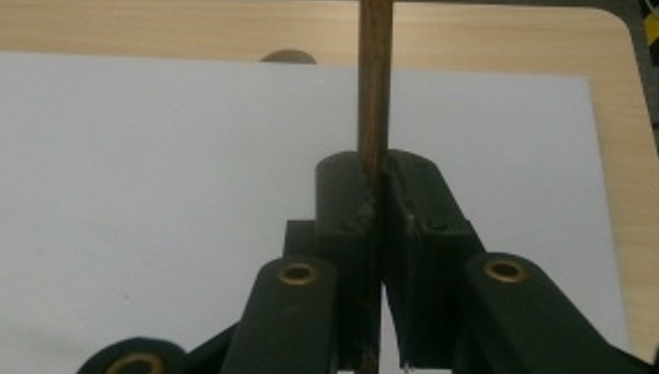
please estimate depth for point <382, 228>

Approx. 0.093 m.

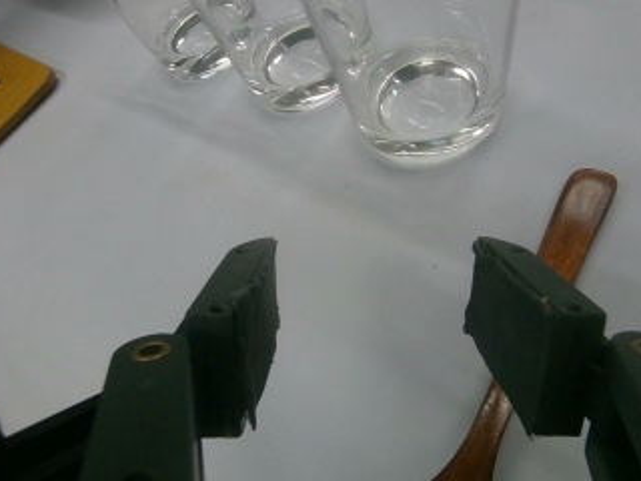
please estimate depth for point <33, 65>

Approx. 0.309 m.

